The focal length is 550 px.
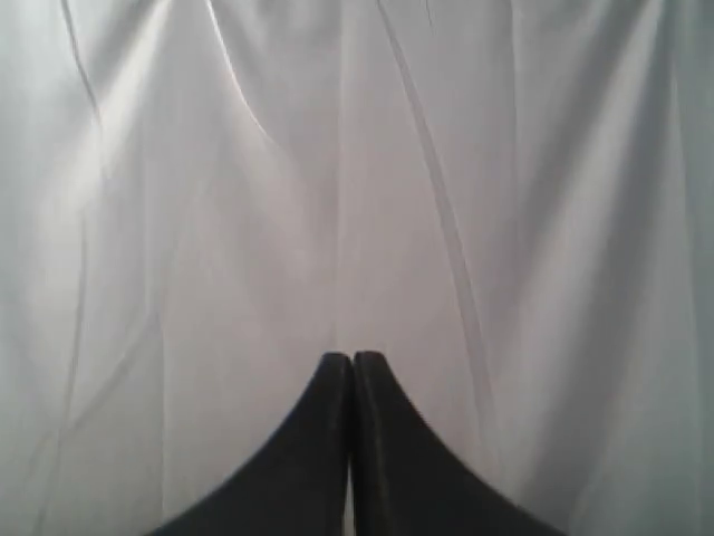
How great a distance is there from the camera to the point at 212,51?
0.493m

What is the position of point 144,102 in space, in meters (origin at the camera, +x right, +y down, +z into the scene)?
(-0.193, -0.130, 0.506)

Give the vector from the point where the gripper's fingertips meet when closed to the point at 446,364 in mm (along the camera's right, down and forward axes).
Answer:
(76, 67, 333)

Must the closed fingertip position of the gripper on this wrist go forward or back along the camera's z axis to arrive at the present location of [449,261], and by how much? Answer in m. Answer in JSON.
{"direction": "forward", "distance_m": 0.334}

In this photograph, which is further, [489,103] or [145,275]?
[145,275]

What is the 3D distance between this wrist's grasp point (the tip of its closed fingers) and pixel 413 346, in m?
0.343

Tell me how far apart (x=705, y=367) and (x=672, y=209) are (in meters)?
0.128

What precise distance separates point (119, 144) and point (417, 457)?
50.4cm

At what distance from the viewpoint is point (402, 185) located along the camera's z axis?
0.463 meters

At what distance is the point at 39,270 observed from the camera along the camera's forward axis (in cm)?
51.8

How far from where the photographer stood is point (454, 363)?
0.453m

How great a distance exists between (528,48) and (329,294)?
0.870 ft

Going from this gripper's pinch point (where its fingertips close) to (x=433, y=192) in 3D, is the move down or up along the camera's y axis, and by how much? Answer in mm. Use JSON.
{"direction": "up", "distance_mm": 75}

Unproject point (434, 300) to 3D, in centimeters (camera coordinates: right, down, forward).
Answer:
(6.5, 4.6, 45.4)

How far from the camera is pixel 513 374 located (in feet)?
1.437

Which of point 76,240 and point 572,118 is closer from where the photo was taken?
point 572,118

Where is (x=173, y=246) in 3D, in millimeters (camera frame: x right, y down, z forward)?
(-165, 1, 500)

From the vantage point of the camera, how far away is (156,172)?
0.506 m

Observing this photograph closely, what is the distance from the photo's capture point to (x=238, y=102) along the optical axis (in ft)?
1.603

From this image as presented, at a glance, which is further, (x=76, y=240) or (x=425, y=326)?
(x=76, y=240)

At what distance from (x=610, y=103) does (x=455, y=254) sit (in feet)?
0.579

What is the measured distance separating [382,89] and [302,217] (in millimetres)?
128

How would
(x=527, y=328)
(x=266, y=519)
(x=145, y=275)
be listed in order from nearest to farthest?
(x=266, y=519) → (x=527, y=328) → (x=145, y=275)

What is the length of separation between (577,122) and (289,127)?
0.795 feet

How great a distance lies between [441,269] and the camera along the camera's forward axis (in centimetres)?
45.4

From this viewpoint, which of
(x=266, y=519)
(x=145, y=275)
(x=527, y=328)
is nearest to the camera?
(x=266, y=519)

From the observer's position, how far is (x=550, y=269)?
0.447m
